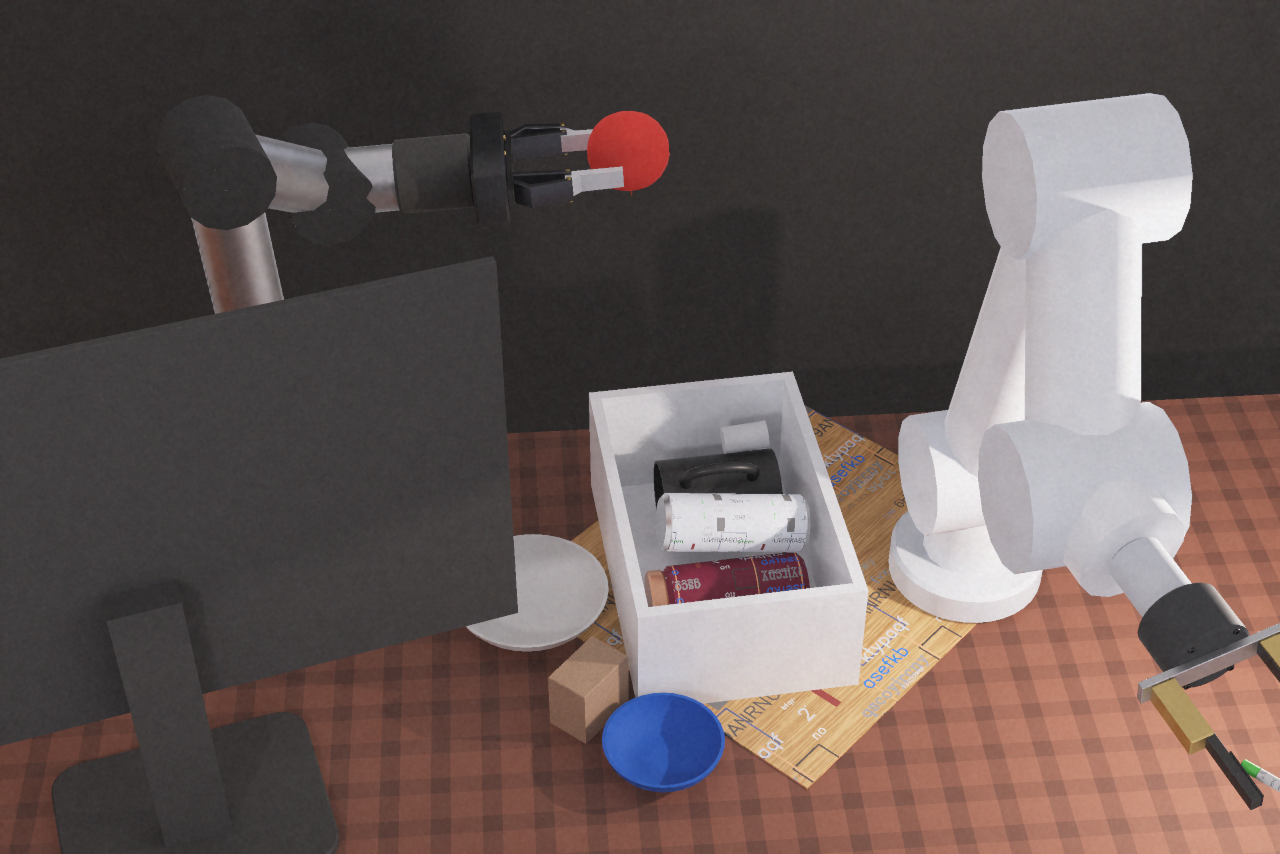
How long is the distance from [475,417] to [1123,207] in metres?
0.498

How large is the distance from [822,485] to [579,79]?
0.617 metres

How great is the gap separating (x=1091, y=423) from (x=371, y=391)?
51.6cm

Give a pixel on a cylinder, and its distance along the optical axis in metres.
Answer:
(744,437), 1.860 metres

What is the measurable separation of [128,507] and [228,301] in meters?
0.339

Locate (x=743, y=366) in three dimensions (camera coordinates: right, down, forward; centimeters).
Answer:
(12.9, -7.5, 242.9)

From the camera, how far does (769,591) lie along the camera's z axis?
1763 mm

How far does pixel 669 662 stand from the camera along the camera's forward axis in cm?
169.1

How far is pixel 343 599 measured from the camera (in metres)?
1.536

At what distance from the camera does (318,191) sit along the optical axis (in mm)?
1745

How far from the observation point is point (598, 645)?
67.21 inches

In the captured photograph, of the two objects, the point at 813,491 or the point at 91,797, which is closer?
the point at 91,797

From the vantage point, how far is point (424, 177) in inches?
69.82

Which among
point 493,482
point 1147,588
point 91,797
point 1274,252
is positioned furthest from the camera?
point 1274,252

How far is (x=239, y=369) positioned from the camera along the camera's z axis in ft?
4.469

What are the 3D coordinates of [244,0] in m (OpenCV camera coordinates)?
(-0.416, -0.448, 2.051)

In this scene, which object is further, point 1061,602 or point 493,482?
point 1061,602

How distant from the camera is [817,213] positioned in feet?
7.498
